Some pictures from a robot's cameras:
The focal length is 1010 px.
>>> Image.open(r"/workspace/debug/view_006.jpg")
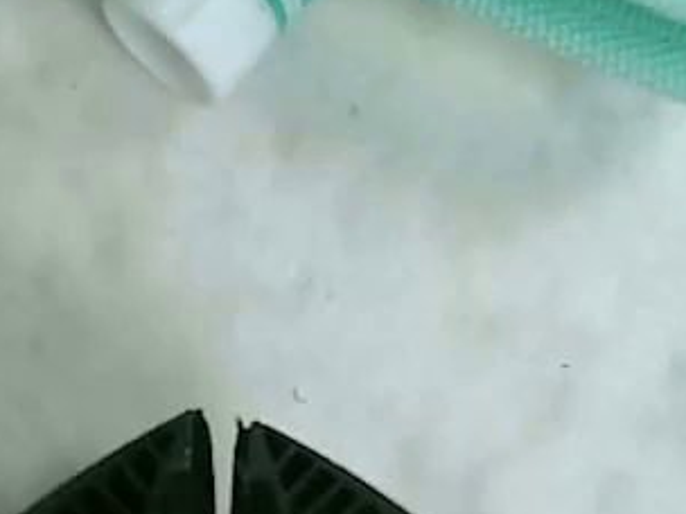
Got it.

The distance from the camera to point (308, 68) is 0.153 metres.
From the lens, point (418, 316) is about 0.149 metres away.
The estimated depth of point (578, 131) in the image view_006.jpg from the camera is 0.157 metres.
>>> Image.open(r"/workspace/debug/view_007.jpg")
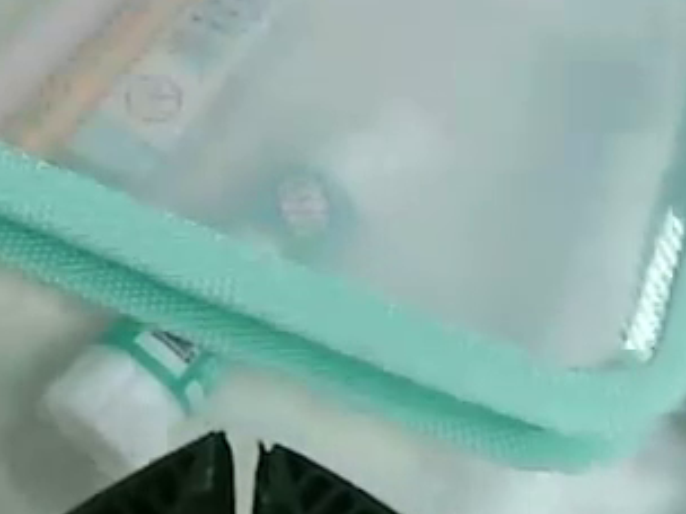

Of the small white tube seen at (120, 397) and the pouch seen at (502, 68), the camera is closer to the small white tube.
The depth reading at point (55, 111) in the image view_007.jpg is 0.195 metres.
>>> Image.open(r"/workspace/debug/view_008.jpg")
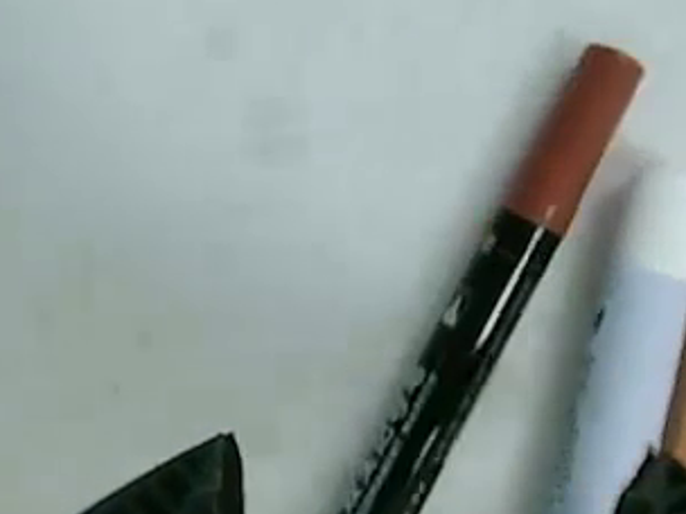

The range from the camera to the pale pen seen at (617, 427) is 0.158 metres.
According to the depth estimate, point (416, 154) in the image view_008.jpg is 0.167 metres from the camera.
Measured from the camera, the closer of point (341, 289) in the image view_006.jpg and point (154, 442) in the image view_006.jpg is point (154, 442) in the image view_006.jpg.
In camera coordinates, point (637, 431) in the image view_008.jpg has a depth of 0.158 metres.
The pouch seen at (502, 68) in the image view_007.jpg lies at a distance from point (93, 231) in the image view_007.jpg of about 0.114 metres.
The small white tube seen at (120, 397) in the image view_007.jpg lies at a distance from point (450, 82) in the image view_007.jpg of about 0.105 metres.
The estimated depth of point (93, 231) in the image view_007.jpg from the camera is 0.142 metres.
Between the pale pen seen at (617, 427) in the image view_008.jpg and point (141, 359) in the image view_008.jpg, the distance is 0.079 metres.
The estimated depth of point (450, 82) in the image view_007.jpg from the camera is 0.221 metres.
